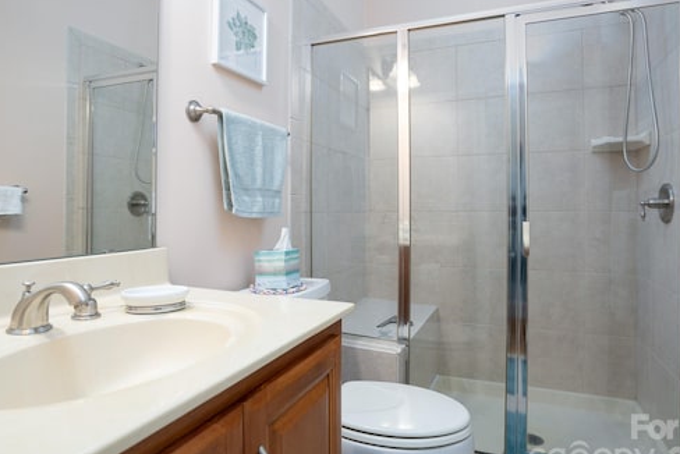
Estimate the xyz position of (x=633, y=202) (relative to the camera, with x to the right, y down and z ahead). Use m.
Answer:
(1.31, -0.12, 1.85)

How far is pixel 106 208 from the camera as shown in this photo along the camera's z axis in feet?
3.30

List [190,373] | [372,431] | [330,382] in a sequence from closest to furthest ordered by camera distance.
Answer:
1. [190,373]
2. [330,382]
3. [372,431]

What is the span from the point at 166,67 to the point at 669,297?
2025 millimetres

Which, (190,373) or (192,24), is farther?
(192,24)

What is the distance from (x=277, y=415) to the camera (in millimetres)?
726

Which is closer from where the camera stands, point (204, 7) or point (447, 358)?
point (204, 7)

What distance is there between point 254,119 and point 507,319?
4.57 ft

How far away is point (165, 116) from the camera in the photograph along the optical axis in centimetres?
116

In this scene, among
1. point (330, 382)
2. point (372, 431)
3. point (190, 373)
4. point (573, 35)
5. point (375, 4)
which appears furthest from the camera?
point (375, 4)

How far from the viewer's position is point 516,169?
1.78 meters

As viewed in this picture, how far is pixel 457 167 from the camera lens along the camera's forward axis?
6.62 ft

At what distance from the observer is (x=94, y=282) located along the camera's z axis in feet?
3.16

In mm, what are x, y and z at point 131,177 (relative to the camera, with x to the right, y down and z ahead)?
(-567, -136, 1080)

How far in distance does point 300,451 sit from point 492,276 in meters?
1.43

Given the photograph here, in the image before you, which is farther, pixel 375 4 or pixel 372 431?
pixel 375 4

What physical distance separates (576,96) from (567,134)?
18cm

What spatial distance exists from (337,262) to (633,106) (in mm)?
1542

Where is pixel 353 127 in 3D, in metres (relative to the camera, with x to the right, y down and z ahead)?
(0.07, -0.53, 2.11)

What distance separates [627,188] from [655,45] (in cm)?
61

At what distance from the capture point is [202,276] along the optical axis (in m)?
1.32

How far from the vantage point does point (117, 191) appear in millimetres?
1038

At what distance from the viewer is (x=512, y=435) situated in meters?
1.75
